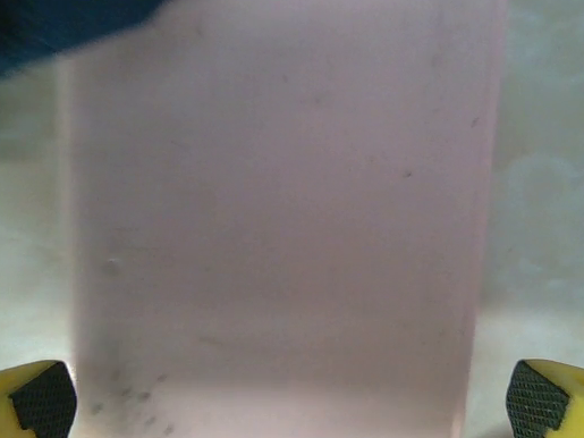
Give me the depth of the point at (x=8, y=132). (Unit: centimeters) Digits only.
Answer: 11.7
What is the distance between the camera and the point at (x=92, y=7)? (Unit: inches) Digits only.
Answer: 4.2
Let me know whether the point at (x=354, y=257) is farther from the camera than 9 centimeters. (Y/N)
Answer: Y
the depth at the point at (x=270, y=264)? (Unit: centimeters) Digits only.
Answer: 12.1
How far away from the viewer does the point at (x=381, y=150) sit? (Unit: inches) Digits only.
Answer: 4.6
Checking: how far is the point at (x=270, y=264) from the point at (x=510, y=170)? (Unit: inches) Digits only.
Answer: 2.7
